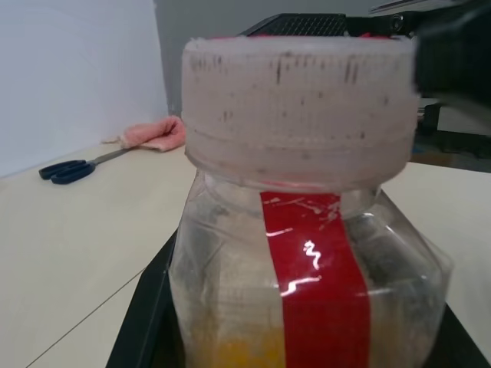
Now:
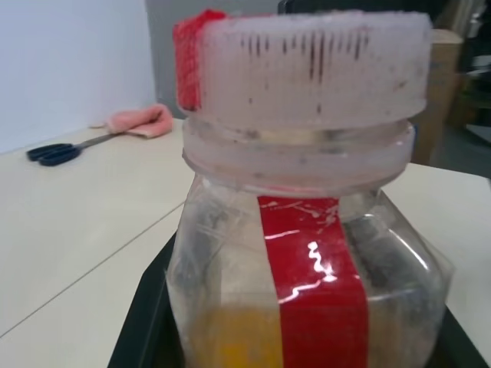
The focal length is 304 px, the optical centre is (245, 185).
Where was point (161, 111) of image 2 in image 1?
[175, 123]
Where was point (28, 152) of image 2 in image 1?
[41, 171]
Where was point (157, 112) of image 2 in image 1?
[171, 124]
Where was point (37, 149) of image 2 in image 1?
[50, 167]
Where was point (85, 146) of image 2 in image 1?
[98, 162]
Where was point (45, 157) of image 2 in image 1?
[58, 175]
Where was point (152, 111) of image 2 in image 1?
[165, 123]
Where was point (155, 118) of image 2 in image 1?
[168, 130]
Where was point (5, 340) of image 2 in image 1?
out of view
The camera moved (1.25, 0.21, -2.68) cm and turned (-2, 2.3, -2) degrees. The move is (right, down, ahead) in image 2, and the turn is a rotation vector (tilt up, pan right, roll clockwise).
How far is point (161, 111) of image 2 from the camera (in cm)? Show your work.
In image 1: (175, 123)
Lens distortion: small
Without the rotation = (175, 123) rotated by (2, -2.3, 2) degrees = (164, 109)
Shift in x = 164 - 161 = 3 px, too small to triangulate
Depth by eye ≈ 66.6 cm
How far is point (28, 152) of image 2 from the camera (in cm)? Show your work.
In image 1: (41, 171)
Lens distortion: too large to triangulate
Depth by eye ≈ 51.9 cm
